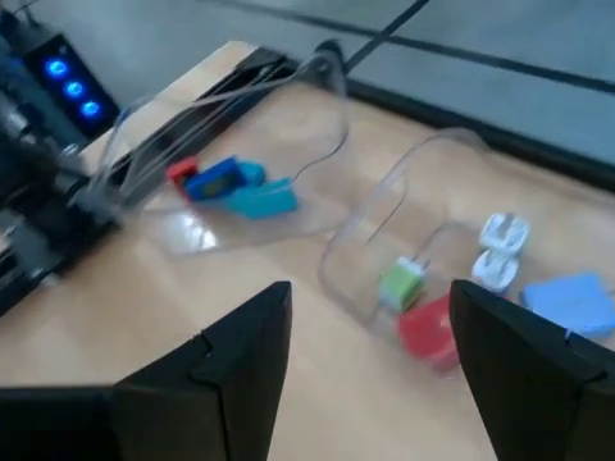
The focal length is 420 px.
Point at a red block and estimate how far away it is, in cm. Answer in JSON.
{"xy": [424, 328], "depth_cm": 32.3}
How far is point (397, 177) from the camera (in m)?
0.457
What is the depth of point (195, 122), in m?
0.580
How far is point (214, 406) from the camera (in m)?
0.057
